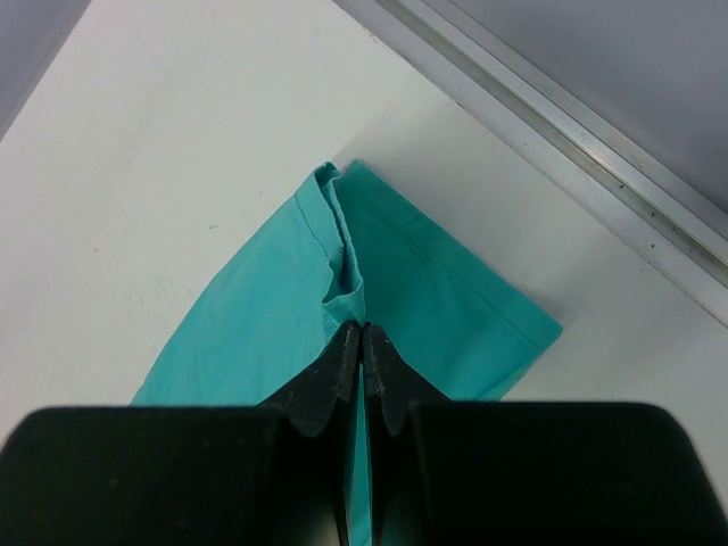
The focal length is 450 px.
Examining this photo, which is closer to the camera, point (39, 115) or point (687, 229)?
point (687, 229)

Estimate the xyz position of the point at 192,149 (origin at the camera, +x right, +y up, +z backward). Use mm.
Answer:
(-130, 94, -346)

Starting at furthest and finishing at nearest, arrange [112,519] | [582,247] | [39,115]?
[39,115], [582,247], [112,519]

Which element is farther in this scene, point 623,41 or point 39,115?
point 39,115

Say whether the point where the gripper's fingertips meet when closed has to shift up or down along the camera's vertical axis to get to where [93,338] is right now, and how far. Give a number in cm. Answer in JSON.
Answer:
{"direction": "down", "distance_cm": 3.5}

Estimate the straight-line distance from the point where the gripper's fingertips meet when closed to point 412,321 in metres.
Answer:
0.123

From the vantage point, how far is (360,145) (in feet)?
0.985

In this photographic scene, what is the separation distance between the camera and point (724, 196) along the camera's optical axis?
0.789ft

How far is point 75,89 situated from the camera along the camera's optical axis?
39.3 cm

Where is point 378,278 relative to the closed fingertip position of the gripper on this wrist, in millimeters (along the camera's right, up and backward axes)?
(11, 17, -126)

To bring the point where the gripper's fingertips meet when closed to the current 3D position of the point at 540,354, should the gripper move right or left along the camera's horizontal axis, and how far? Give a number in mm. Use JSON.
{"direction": "right", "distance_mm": 103}

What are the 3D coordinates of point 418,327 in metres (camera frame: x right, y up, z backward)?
(0.034, -0.033, -0.266)

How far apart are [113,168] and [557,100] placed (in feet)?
1.130

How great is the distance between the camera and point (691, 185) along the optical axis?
0.252m

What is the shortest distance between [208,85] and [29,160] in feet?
0.668

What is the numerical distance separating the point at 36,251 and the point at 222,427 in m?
0.462

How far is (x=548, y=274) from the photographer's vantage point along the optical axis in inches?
10.14

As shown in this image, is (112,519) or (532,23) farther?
(532,23)

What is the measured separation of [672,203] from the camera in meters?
0.250

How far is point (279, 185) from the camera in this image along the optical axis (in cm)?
31.9

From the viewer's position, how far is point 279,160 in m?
0.320

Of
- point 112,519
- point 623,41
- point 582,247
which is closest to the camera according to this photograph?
point 112,519

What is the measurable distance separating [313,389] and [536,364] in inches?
8.04

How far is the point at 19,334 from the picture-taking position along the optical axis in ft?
1.318

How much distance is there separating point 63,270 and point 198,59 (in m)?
0.215

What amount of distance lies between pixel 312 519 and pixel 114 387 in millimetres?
367

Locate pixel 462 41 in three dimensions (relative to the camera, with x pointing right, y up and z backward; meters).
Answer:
(0.068, 0.152, -0.295)
